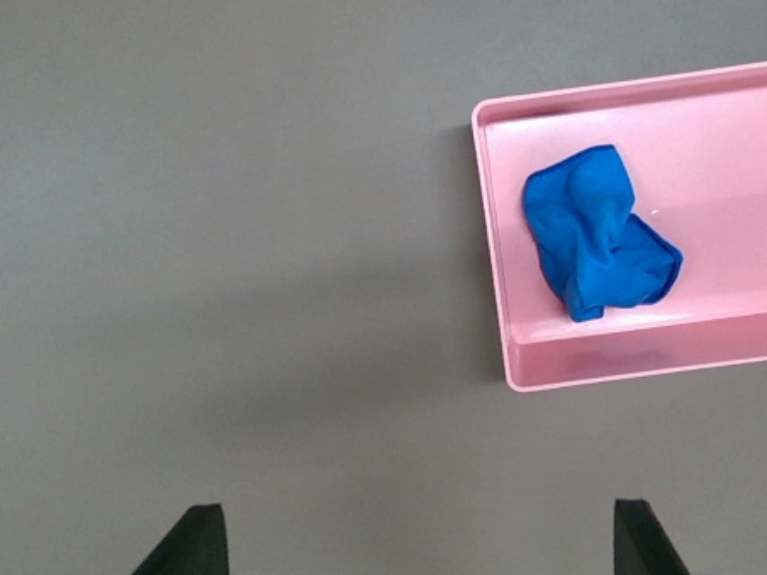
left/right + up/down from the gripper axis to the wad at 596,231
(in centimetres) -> It's 12.6 centimetres right and 5.0 centimetres up.
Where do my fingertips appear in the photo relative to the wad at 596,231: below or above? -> In the photo, the fingertips are below the wad at 596,231.
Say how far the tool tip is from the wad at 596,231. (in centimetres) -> Close to 42.2 centimetres.
